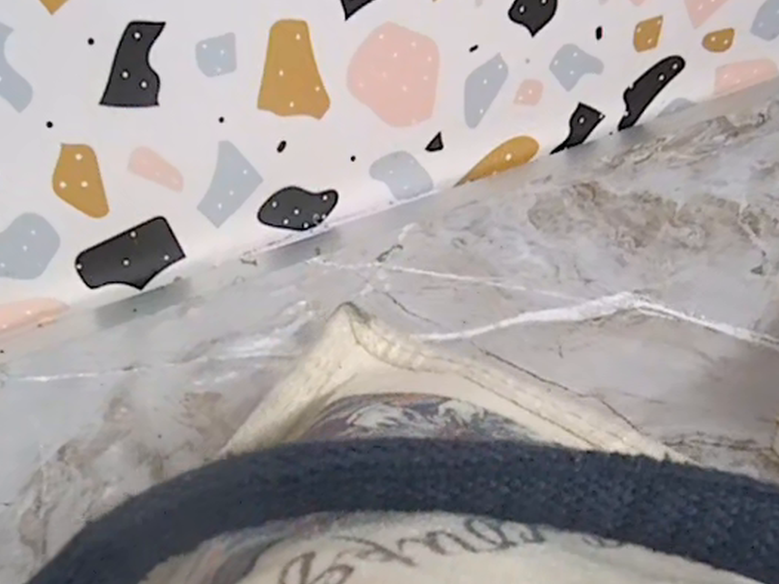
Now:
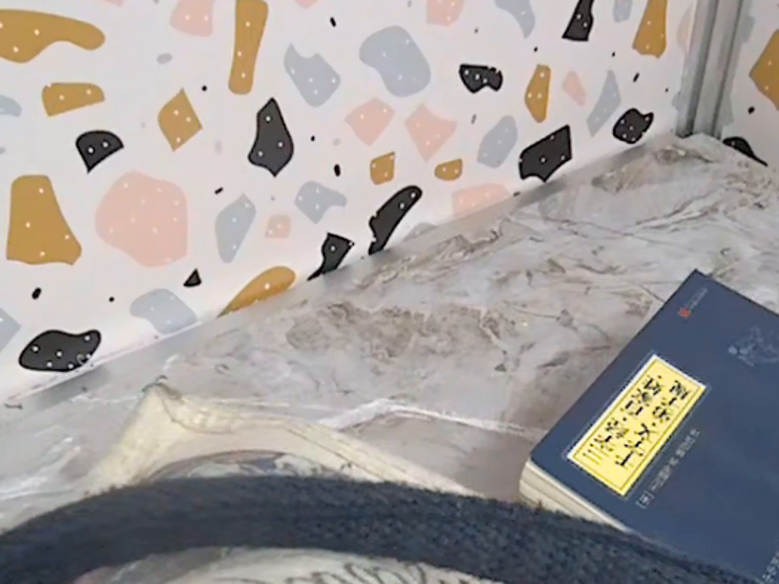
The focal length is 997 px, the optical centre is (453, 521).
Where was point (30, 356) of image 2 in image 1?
[269, 212]
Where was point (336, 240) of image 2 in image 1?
[586, 112]
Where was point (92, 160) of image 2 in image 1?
[351, 7]
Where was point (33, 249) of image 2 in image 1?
[283, 99]
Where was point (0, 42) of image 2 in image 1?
out of view
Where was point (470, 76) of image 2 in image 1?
out of view
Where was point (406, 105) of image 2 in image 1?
out of view
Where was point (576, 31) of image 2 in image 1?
out of view
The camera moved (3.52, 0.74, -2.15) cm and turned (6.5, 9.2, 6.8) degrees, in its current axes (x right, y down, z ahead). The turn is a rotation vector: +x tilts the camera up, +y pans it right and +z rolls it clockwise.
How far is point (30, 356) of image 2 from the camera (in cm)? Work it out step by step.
Match in image 1: (269, 212)
Lens distortion: small, but non-square pixels can throw off triangulation
Estimated depth ≈ 58.5 cm
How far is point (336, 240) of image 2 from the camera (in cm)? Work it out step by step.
Match in image 1: (586, 112)
Lens distortion: small, but non-square pixels can throw off triangulation
Estimated depth ≈ 69.2 cm
